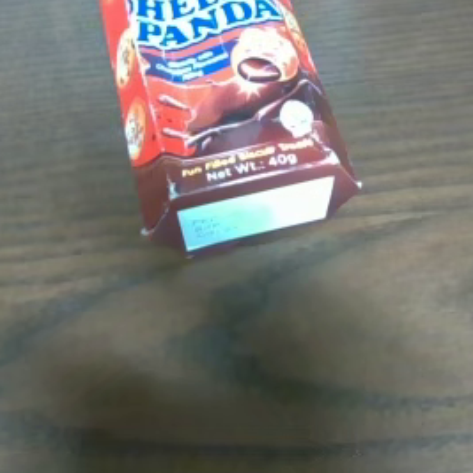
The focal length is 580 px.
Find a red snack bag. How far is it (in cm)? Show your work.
Position in the image: (234, 140)
Opposite edges: (123, 117), (318, 79)
Apparent size = sqrt((318 - 123)^2 + (117 - 79)^2) = 199 px
True size: about 7.1 cm
Depth = focal length * true size / apparent size = 580 * 7.1 / 199 = 20.7 cm
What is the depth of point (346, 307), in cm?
21.6
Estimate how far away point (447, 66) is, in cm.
26.0
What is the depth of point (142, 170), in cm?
20.2
